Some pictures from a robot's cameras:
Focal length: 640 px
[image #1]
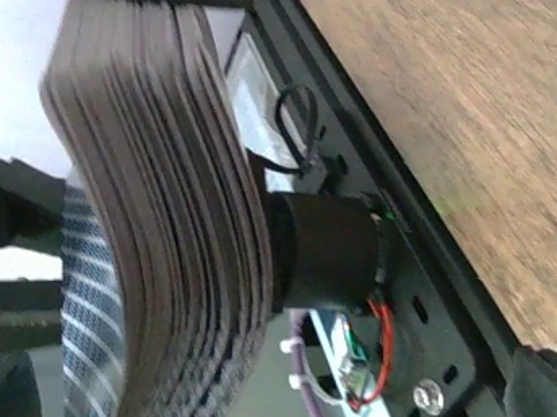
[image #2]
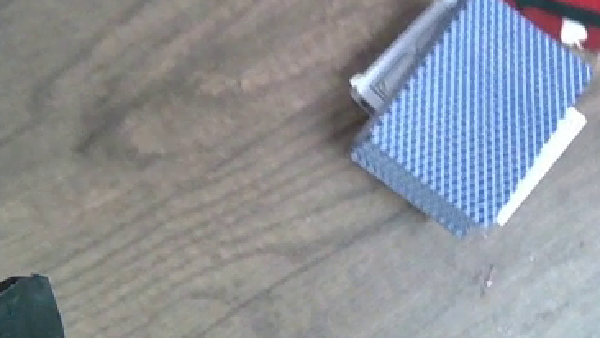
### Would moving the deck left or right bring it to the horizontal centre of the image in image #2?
left

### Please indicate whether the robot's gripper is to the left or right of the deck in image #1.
right

